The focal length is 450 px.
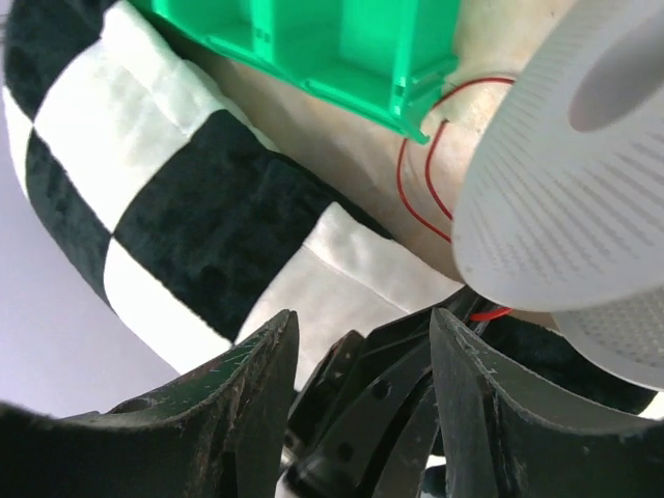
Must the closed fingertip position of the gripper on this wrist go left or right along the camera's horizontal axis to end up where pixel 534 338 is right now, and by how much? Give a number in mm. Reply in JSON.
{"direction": "right", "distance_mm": 138}

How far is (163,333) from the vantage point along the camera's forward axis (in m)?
0.424

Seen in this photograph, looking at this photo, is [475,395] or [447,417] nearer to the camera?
[475,395]

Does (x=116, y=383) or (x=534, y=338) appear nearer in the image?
(x=534, y=338)

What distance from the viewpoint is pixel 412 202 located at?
414 mm

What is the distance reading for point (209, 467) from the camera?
0.217ft

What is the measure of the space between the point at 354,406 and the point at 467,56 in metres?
0.251

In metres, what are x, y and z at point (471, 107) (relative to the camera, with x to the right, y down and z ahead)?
(0.105, -0.106, 0.327)

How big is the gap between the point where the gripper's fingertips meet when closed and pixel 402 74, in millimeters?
173

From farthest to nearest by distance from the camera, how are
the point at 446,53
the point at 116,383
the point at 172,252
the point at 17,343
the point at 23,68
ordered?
1. the point at 116,383
2. the point at 17,343
3. the point at 23,68
4. the point at 172,252
5. the point at 446,53

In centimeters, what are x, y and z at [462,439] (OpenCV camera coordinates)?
(2.8, 4.0, 9.2)

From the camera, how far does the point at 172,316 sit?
401mm

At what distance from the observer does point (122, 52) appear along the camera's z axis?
1.412ft

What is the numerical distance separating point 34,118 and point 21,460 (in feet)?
1.665

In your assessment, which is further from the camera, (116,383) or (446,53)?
(116,383)

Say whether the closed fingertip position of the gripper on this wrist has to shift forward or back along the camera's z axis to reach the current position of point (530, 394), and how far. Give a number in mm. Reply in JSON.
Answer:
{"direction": "back", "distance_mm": 74}

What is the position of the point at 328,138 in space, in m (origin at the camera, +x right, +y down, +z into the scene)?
(-0.003, -0.108, 0.444)

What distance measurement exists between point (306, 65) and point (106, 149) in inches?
7.83

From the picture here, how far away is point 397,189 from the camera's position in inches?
16.42

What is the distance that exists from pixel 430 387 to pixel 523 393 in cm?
14.3

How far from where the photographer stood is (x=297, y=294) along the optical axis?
355 mm

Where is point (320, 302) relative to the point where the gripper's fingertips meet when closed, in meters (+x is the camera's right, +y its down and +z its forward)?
(-0.019, 0.020, 0.202)

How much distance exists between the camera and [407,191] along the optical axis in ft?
1.346

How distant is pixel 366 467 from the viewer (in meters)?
0.189

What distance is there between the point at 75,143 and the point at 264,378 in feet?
1.368

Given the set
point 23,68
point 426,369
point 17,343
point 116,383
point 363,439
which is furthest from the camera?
point 116,383

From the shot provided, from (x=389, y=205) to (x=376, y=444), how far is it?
277 mm
